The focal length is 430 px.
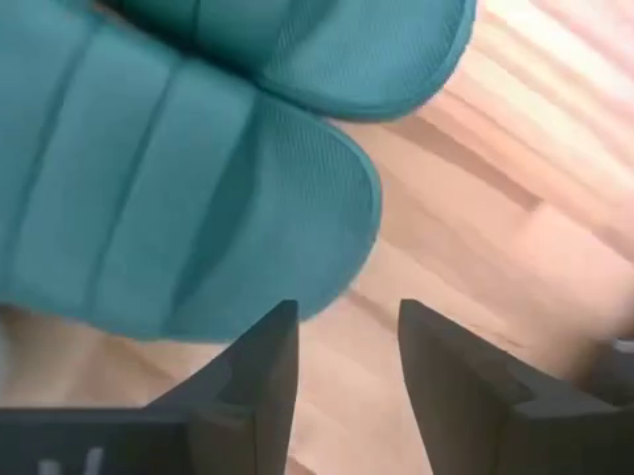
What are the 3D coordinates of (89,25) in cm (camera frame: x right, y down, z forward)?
(-6.8, -6.4, 12.7)

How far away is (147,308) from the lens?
0.149 metres

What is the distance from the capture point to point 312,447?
34.3cm

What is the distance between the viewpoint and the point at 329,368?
0.338 m

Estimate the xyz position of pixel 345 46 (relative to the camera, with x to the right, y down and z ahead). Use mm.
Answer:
(10, -66, 148)

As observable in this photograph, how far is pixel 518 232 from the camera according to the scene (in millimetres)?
332

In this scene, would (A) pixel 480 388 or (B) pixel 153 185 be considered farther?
(B) pixel 153 185

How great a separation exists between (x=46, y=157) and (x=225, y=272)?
2.63 inches

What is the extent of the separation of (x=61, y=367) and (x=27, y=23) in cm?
29.2

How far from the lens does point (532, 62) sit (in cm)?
32.4

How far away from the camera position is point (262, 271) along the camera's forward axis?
0.505 ft

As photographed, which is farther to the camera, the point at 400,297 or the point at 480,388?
the point at 400,297

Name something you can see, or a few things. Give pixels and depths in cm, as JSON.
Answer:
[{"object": "teal slide", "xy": [134, 198], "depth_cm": 13.9}]

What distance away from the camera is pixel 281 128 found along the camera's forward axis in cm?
14.8

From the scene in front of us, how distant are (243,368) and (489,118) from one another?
0.315 m

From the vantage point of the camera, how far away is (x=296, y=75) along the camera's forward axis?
148mm

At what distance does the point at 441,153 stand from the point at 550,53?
0.368 ft

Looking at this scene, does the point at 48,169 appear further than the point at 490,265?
No
